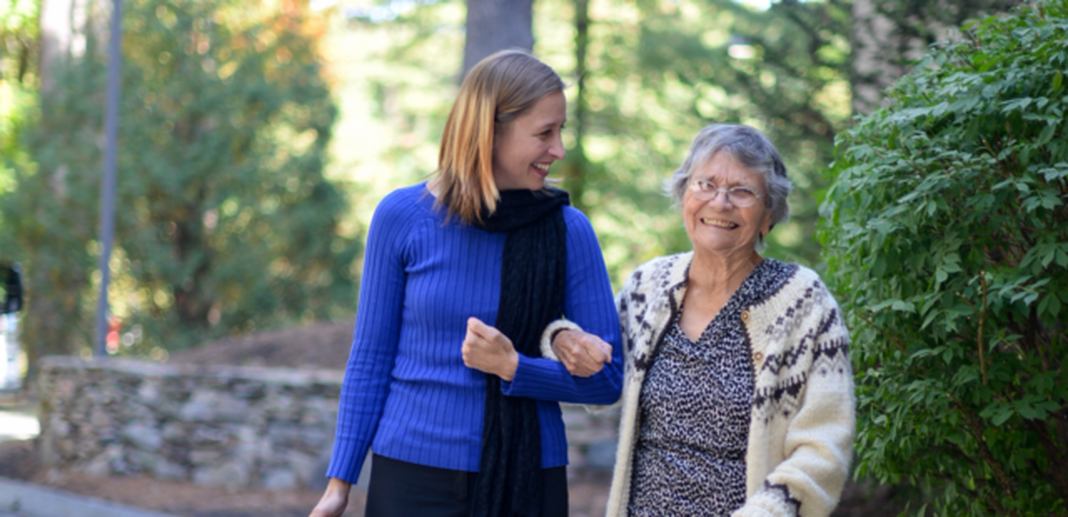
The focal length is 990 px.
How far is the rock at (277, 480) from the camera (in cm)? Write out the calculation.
Edge pixels: (262, 479), (296, 479)
True size ≈ 26.3 cm
Size in the image = 296 - 262 = 34 px
Distance from the camera = focal length × true size / size in the image = 990 × 26.3 / 34 = 765.8 cm
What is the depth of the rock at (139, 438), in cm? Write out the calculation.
Edge pixels: (123, 428), (161, 444)
True size ≈ 34.5 cm
Size in the image = √((161 - 123)² + (444 - 428)²) = 41 px
Distance from the camera = focal length × true size / size in the image = 990 × 34.5 / 41 = 833.0 cm
